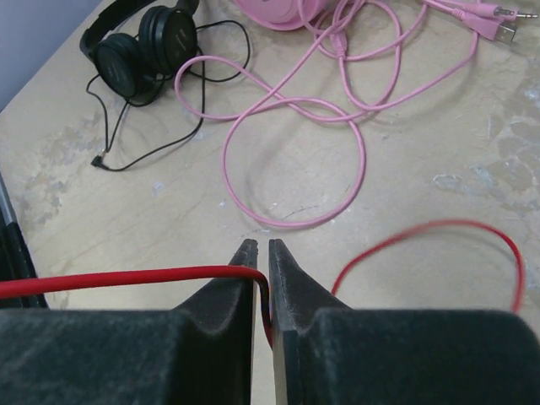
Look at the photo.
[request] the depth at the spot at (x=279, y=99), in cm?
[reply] Estimated at 35.7 cm.
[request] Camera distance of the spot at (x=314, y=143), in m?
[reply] Around 0.329 m.
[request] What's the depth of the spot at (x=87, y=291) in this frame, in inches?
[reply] I'd estimate 15.0 in.
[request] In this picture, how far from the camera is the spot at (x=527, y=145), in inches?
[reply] 10.3 in, roughly.
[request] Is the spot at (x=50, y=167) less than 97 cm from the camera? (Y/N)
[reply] Y.
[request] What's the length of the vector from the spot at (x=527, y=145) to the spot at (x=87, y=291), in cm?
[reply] Around 41.8 cm.
